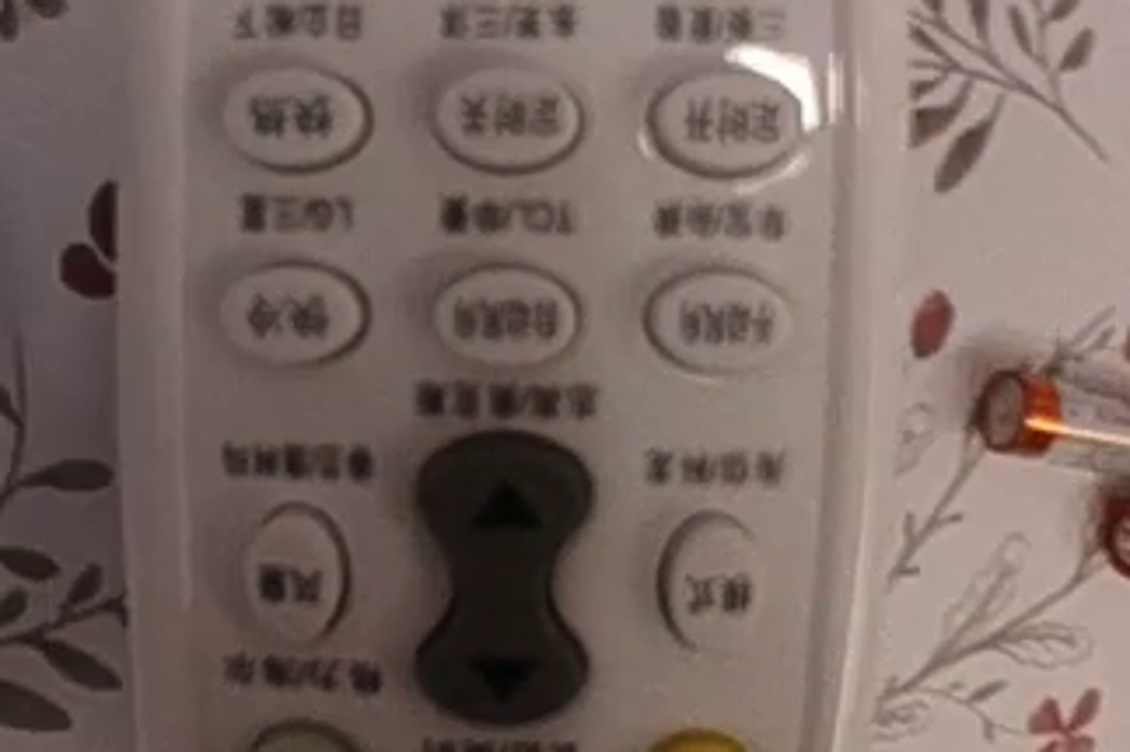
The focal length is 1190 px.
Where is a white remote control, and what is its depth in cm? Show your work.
Pixel: (512, 337)
Edge pixels: (124, 403), (890, 403)
Span in the image = 890 - 124 = 766 px
True span ≈ 4.6 cm
Depth = focal length * true span / span in the image = 1190 * 4.6 / 766 = 7.1 cm
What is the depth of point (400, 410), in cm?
6.7
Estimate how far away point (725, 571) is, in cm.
6.7
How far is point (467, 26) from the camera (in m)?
0.065
